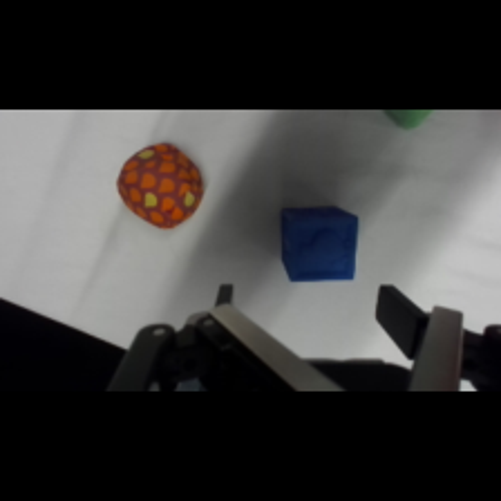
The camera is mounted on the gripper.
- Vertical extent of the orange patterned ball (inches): 2
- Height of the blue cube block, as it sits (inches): 2
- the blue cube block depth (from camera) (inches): 9
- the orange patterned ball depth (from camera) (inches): 8
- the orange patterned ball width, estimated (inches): 2
